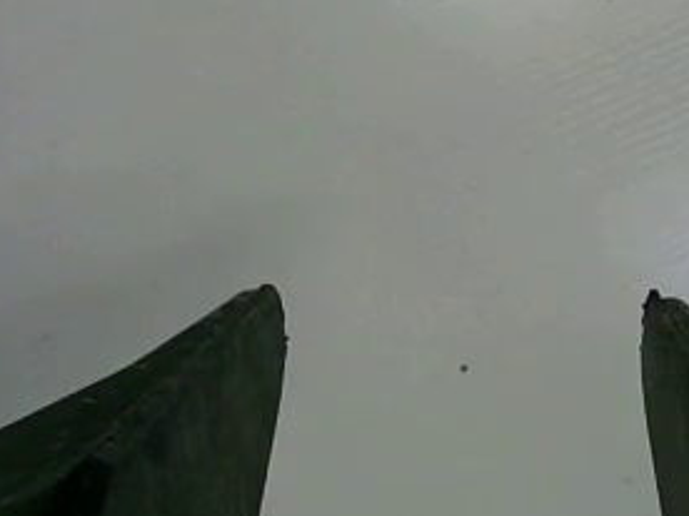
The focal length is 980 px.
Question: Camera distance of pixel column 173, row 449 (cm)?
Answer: I'd estimate 11 cm.

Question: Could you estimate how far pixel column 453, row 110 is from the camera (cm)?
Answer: 33 cm, roughly.

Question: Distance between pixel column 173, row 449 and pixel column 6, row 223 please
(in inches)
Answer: Roughly 9 in in a straight line.

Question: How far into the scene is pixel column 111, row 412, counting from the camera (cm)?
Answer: It's 10 cm away.

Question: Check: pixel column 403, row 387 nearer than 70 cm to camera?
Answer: yes

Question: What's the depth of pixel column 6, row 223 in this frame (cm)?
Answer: It's about 32 cm away.

